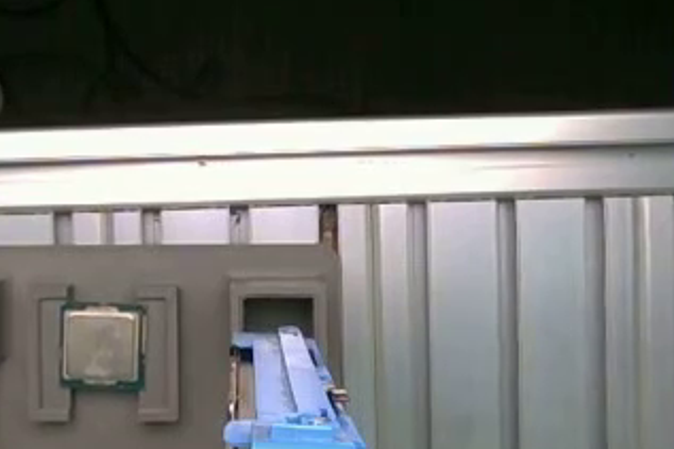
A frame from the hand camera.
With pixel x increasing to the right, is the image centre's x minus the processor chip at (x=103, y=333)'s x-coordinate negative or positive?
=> positive
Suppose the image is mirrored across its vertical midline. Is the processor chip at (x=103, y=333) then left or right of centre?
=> right
